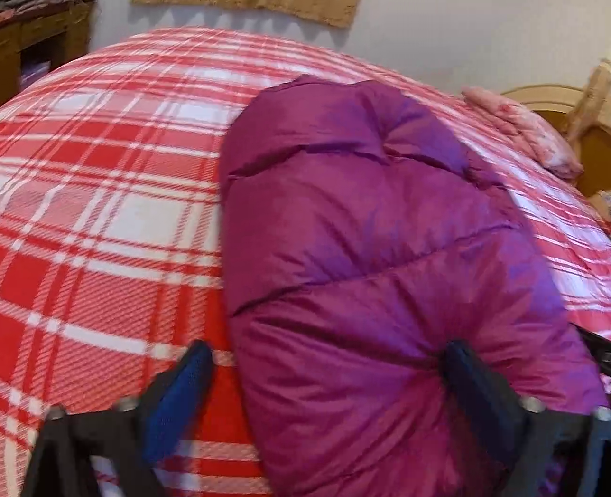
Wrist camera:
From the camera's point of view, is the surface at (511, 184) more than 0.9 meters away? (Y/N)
N
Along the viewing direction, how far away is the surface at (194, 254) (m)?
0.162 meters
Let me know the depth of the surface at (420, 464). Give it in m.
0.077 meters
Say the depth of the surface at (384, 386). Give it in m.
0.096 meters
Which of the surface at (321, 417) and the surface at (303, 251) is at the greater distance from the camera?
the surface at (303, 251)
